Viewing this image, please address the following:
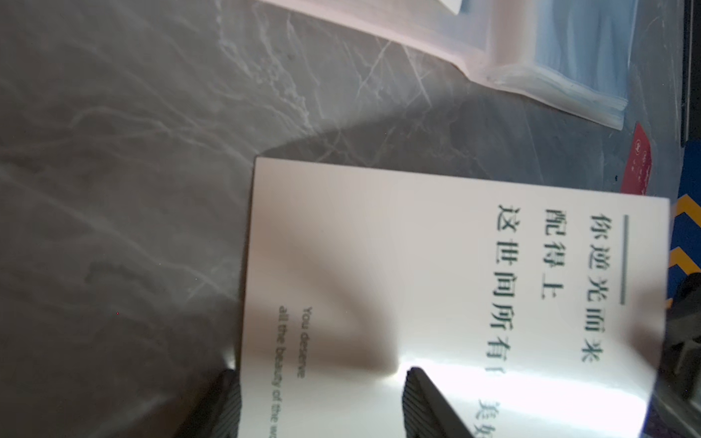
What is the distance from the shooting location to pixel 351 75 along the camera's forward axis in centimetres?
10.8

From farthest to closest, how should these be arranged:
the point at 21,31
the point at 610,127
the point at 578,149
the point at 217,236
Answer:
1. the point at 610,127
2. the point at 578,149
3. the point at 217,236
4. the point at 21,31

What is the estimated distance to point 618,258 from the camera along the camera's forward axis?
0.133m

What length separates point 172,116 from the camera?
0.076 metres

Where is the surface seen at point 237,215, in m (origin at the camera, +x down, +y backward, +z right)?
(-0.001, -0.091, -0.032)

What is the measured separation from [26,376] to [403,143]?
0.123 meters

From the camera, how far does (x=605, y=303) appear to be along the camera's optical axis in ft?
0.443

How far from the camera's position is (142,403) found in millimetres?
82

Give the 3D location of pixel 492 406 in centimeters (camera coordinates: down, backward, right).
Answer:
(6.3, -13.0, 5.0)

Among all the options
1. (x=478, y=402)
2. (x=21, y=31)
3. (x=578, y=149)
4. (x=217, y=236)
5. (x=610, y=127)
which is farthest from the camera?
(x=610, y=127)

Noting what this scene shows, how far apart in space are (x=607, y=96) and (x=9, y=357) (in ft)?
0.973

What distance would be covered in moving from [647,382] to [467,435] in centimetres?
11.7

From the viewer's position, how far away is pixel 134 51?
0.068 m

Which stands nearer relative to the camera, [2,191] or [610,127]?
[2,191]

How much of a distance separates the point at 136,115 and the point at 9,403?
2.43 inches

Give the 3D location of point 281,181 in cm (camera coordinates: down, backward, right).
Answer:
(-1.0, -9.6, -2.1)

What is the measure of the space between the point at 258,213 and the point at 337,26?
6.0 centimetres

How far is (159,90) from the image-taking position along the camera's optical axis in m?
0.073

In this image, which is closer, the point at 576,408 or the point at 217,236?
the point at 217,236

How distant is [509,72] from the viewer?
144 millimetres

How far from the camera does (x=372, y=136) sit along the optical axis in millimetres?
118

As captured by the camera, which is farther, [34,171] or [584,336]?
[584,336]
